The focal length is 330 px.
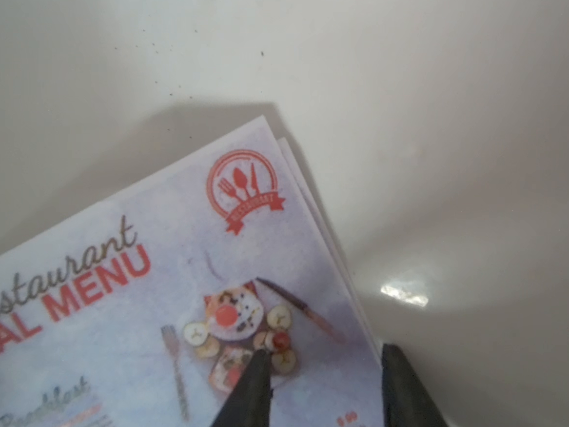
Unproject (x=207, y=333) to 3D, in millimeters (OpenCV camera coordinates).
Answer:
(-20, 30, 98)

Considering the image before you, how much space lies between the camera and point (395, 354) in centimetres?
8.6

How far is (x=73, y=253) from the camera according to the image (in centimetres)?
10.3

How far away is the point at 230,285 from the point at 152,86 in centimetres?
7.3

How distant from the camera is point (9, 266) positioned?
4.21 inches

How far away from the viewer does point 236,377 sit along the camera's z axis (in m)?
0.10

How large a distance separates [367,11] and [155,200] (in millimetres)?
74

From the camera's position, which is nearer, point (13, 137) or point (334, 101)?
point (334, 101)

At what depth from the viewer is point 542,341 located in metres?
0.07

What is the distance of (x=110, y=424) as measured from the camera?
105mm

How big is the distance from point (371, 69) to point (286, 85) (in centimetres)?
2.8

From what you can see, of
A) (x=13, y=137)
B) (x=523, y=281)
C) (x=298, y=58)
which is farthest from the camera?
(x=13, y=137)

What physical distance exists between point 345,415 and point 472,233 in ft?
0.19

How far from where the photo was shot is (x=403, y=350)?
92 millimetres

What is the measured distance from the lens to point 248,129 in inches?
3.68

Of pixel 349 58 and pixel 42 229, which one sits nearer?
pixel 349 58

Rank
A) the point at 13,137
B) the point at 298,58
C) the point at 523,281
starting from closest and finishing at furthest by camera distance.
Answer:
1. the point at 523,281
2. the point at 298,58
3. the point at 13,137

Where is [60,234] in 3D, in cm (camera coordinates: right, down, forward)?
(-6.3, 0.5, 10.4)

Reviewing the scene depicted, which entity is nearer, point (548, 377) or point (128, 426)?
point (548, 377)

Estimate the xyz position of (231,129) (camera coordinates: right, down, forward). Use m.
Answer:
(-0.017, -0.027, 0.112)

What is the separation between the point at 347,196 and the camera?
0.09 metres

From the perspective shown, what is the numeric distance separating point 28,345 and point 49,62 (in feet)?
0.28
